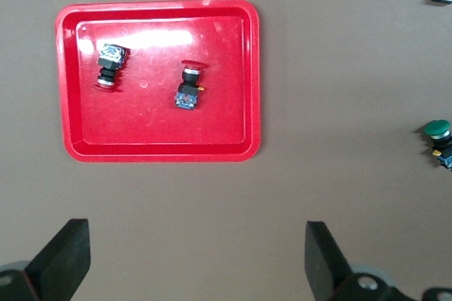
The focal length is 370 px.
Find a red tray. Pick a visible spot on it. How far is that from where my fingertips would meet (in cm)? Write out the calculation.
Where the fingertips would meet: pixel (197, 243), depth ~ 16.4 cm
Red tray: pixel (133, 123), depth ~ 64.3 cm
Forward = object depth - fingertip depth = 64.3 - 16.4 = 47.9 cm
Right of the fingertips ~ -14.3 cm
Down from the fingertips ~ -2.9 cm
Distance = sqrt(forward**2 + right**2 + down**2) = sqrt(47.9**2 + (-14.3)**2 + (-2.9)**2) = 50.1 cm
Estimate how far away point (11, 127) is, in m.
0.658
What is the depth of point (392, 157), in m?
0.627
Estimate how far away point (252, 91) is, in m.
0.598
